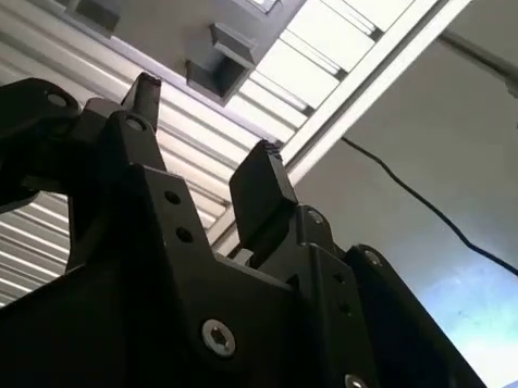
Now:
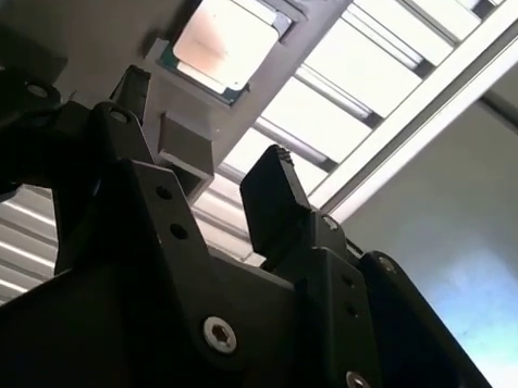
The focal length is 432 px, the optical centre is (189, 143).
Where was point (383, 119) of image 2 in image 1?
[383, 32]
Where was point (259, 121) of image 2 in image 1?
[285, 33]
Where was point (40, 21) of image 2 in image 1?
out of view
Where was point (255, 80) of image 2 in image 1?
out of view
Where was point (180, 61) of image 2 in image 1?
out of view
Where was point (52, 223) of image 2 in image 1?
hidden
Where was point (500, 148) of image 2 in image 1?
[492, 128]
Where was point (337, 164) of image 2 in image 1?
[347, 73]
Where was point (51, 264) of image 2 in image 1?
hidden
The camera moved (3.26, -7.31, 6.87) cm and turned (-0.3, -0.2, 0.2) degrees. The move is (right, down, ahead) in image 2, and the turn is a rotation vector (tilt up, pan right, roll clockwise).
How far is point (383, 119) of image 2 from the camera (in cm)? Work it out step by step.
In image 1: (383, 32)
Lens distortion: small
Without the rotation = (383, 32) rotated by (0.3, 0.2, -0.2) degrees = (385, 29)
Parallax in y = 29 - 119 = -90 px
Pixels from centre = 29 - 143 = -114 px
Depth = (focal length * move down - pixels from centre * move ahead) / parallax = (432 * (-7.31) - (-114) * 6.87) / (-90) = (-3157.92 - (-783.18)) / (-90) = -2374.74 / (-90) = 26.4 cm
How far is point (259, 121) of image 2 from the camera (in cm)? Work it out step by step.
In image 1: (285, 33)
Lens distortion: small
Without the rotation = (285, 33) rotated by (0.3, 0.2, -0.2) degrees = (286, 30)
Parallax in y = 30 - 121 = -91 px
Pixels from centre = 30 - 143 = -113 px
Depth = (focal length * move down - pixels from centre * move ahead) / parallax = (432 * (-7.31) - (-113) * 6.87) / (-91) = (-3157.92 - (-776.31)) / (-91) = -2381.61 / (-91) = 26.2 cm
